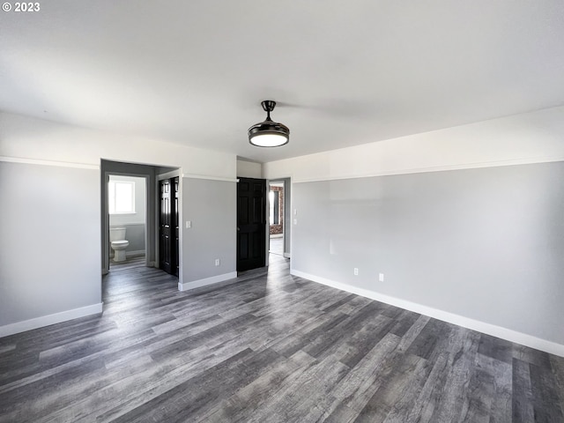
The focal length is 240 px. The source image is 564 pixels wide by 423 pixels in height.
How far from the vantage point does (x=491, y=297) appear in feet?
9.27

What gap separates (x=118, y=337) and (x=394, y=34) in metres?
3.75

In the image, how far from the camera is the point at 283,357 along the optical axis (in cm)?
238

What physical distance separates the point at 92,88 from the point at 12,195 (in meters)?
1.77

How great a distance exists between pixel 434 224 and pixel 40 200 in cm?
498

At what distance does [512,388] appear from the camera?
2008mm

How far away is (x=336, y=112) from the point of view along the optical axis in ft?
8.65

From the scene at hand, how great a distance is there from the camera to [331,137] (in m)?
3.54

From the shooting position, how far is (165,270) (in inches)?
214

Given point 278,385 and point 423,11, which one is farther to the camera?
point 278,385

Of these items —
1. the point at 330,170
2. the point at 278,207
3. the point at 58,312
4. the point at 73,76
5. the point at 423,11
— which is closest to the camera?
the point at 423,11

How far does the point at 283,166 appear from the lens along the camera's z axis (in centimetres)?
532

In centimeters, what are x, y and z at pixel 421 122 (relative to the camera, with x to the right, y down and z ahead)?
(171, -108, 295)

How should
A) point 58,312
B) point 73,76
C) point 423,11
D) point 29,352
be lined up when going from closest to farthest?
point 423,11 → point 73,76 → point 29,352 → point 58,312

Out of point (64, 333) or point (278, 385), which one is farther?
point (64, 333)

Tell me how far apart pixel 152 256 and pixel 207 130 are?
391 cm

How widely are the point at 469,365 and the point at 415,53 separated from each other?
9.06ft

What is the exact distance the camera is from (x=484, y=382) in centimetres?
208

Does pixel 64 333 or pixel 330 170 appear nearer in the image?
pixel 64 333

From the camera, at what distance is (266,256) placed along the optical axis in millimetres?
6008

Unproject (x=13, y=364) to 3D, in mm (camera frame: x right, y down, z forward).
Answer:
(-2509, 1430, 2250)

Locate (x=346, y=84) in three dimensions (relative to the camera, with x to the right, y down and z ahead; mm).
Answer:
(548, -1077, 2035)

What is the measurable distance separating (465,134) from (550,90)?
89 cm
